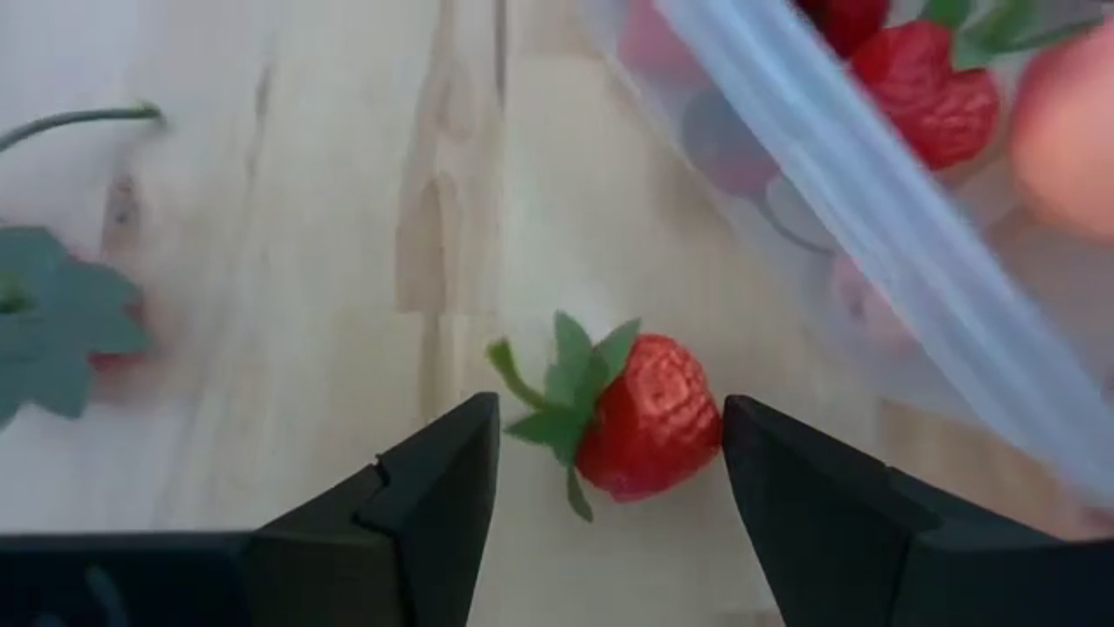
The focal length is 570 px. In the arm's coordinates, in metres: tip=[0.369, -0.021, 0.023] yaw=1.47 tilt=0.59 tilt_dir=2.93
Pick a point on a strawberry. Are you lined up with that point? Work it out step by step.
Strawberry: at (648, 418)
Going straight down, the gripper lands at: (614, 418)
Error right in the image ≈ 0.004 m
Error up in the image ≈ -0.001 m
Image right, in the arm's axes = (cos(yaw), sin(yaw)) = (cos(1.47), sin(1.47)) = (0.101, 0.995)
Image up, in the arm's axes = (-sin(yaw), cos(yaw)) = (-0.995, 0.101)
Move = error right * image right + error up * image up = 0.004 * (0.101, 0.995) + (-0.001) * (-0.995, 0.101) = (0.001, 0.004) m
Target = tip + move = (0.369, -0.021) + (0.001, 0.004) = (0.370, -0.017) m
Length of the move = sqrt(0.001^2 + 0.004^2) = 0.004 m
Lined up (within 0.02 m)? 0.004 < 0.02, so yes
